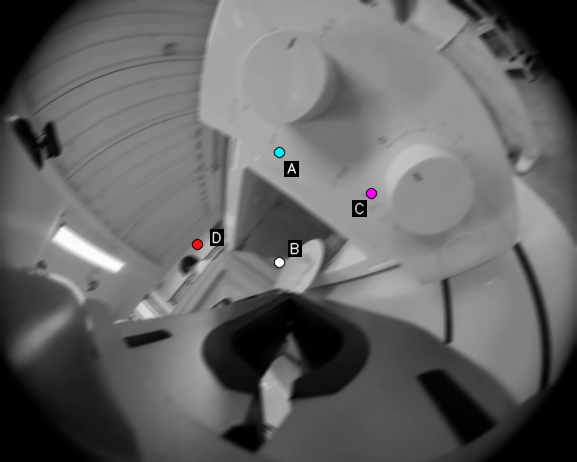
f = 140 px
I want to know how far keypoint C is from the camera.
6.5 cm

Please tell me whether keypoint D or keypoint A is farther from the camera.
keypoint D

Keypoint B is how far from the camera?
40.6 cm

